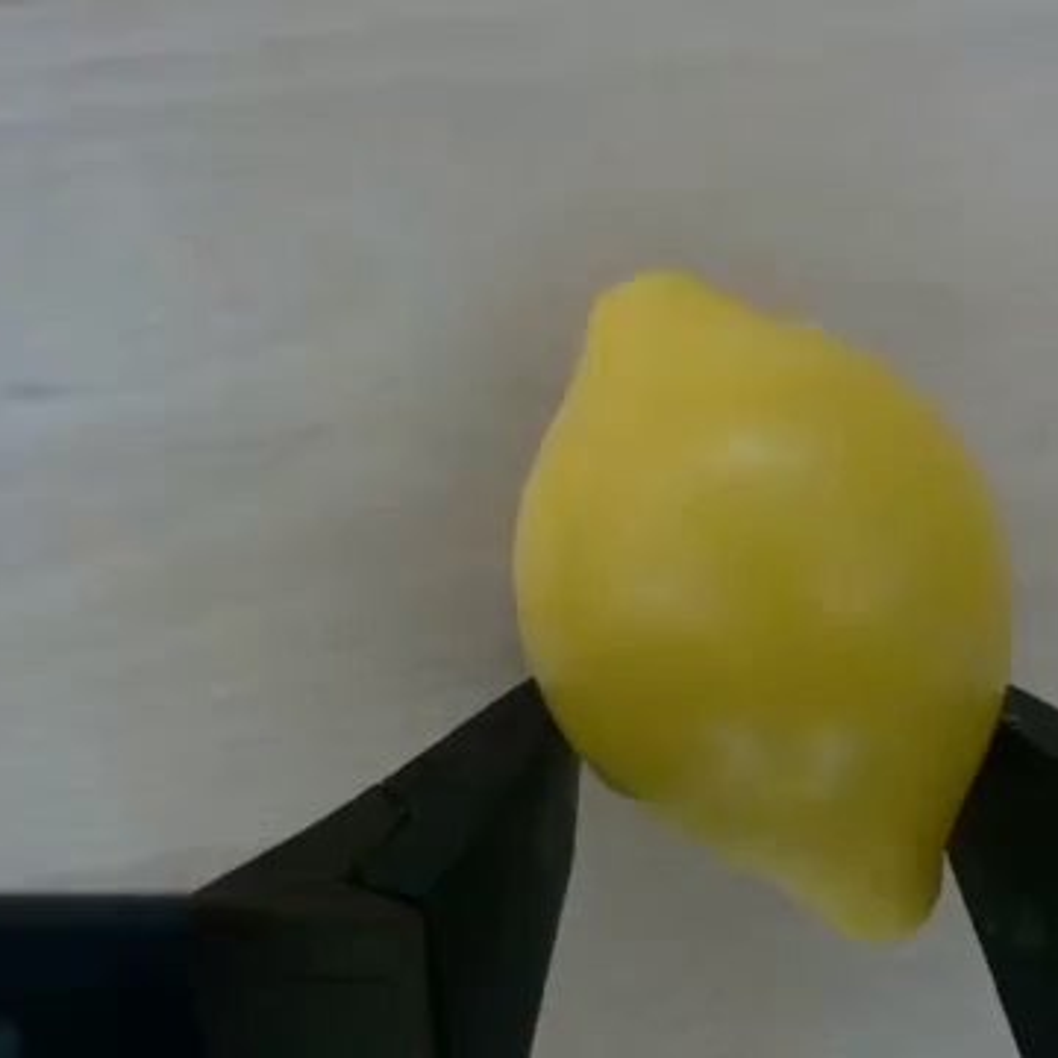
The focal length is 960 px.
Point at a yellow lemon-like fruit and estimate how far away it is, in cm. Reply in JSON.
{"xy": [762, 562], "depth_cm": 8.4}
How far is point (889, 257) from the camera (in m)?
0.108
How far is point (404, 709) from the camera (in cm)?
11.2
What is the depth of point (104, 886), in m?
0.113
